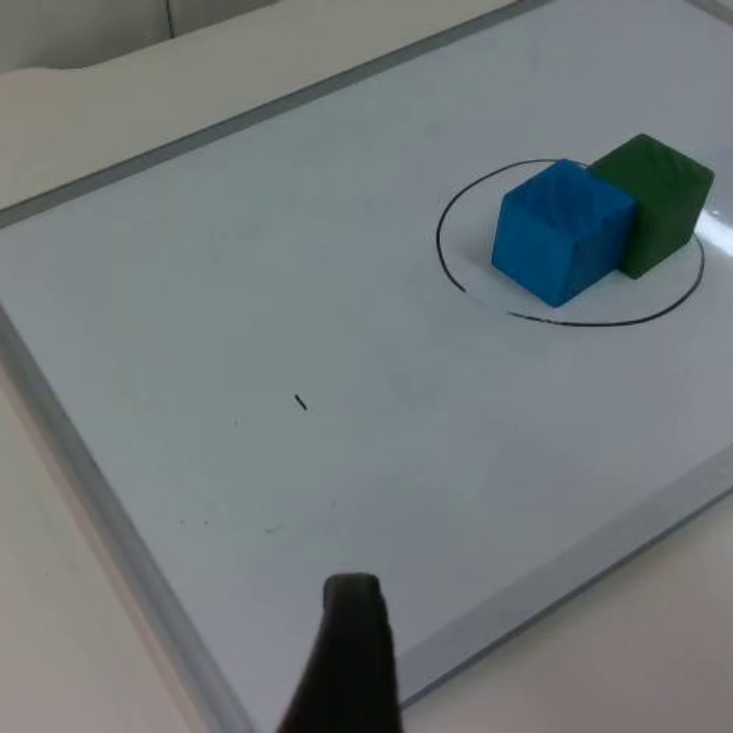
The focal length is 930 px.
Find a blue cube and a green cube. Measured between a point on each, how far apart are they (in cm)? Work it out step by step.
Blue cube: at (567, 220), depth ~ 48.7 cm
Green cube: at (669, 184), depth ~ 50.3 cm
Difference in the image plane ~ 6.3 cm
Depth difference = 50.3 - 48.7 = 1.6 cm
Straight-line distance = sqrt(difference in the image plane**2 + depth difference**2) = sqrt(6.3**2 + 1.6**2) = 6.5 cm
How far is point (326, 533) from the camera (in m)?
0.436
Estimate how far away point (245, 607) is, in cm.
41.5
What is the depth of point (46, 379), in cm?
51.0
